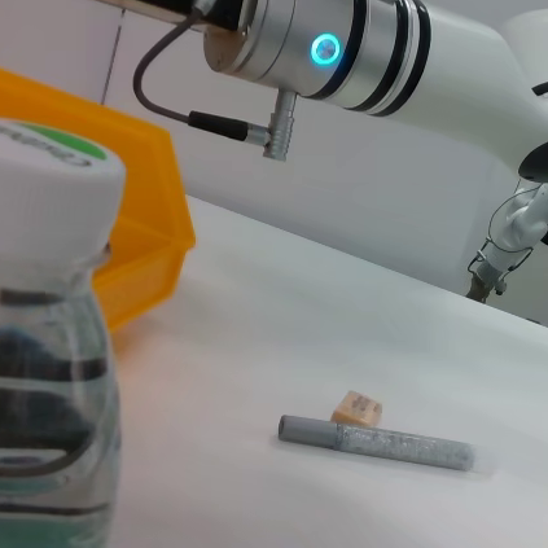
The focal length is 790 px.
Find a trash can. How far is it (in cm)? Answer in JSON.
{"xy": [154, 205], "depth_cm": 47.9}
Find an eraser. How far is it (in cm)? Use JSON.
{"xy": [358, 410], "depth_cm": 44.5}
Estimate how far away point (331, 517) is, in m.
0.370
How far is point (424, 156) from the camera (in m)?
0.788
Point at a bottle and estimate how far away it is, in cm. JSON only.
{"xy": [26, 354], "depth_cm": 16.6}
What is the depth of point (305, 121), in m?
0.796
